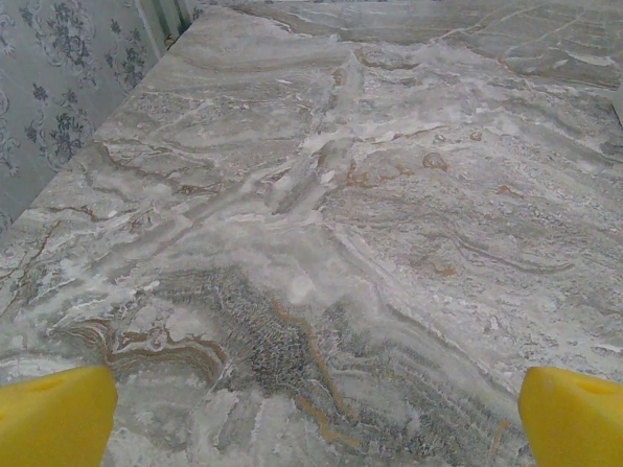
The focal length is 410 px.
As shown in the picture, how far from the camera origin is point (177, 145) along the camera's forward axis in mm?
271

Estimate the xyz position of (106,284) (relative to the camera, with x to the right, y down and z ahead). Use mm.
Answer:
(-102, 25, 202)

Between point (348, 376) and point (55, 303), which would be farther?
point (55, 303)

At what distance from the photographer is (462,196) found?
21.4 cm

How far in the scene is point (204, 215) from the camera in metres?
0.226

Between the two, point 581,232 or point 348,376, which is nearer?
point 348,376

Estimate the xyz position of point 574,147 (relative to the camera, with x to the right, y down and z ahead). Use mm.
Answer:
(147, -48, 228)

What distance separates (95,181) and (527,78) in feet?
0.957

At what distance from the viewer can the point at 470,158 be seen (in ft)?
0.763

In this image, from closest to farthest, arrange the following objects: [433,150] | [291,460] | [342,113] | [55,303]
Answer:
[291,460]
[55,303]
[433,150]
[342,113]

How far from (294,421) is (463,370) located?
6.7 cm

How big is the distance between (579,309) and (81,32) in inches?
16.05

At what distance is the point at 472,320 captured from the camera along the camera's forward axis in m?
0.169

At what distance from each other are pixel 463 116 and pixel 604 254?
11.8 centimetres

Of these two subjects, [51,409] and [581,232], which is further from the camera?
[581,232]

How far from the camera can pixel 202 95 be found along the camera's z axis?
12.14 inches

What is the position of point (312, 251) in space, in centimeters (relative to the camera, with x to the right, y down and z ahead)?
(0.0, 0.9, 20.3)

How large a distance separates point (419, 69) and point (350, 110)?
0.068 metres

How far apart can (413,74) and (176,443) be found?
27.0 centimetres

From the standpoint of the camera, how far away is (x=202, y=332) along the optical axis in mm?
179

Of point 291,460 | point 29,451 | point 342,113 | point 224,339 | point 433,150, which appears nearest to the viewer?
point 29,451

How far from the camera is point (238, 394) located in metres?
0.159

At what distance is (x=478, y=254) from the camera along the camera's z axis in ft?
0.623
